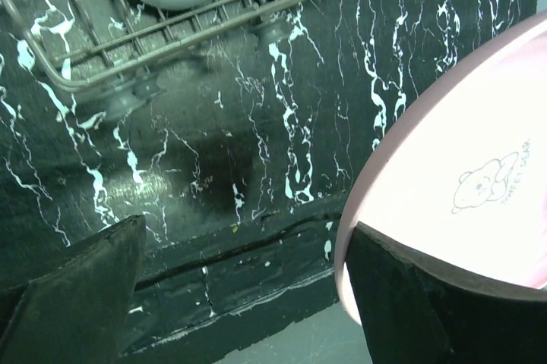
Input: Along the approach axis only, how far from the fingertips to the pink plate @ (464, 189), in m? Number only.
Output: 0.027
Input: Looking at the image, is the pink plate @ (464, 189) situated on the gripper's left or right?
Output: right
